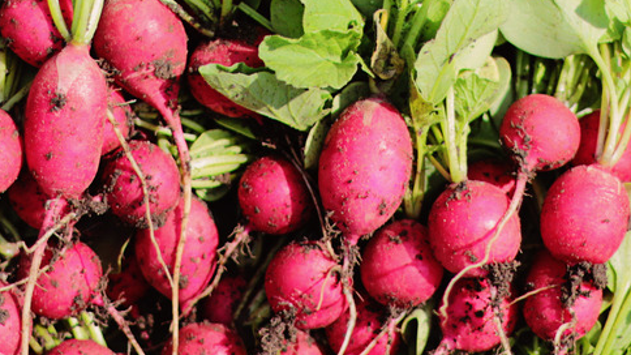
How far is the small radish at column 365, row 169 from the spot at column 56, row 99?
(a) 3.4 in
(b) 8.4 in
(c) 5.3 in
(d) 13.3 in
(a) 3.4 in
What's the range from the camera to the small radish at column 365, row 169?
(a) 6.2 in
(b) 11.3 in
(b) 11.3 in
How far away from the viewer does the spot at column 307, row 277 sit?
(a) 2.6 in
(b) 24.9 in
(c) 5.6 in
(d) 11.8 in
(d) 11.8 in
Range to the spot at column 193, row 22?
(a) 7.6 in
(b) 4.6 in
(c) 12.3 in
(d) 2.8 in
(c) 12.3 in
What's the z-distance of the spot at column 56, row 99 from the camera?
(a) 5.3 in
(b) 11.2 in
(b) 11.2 in
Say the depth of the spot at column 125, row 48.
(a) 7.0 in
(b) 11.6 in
(b) 11.6 in
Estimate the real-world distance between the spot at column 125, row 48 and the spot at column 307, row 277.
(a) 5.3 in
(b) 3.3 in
(b) 3.3 in
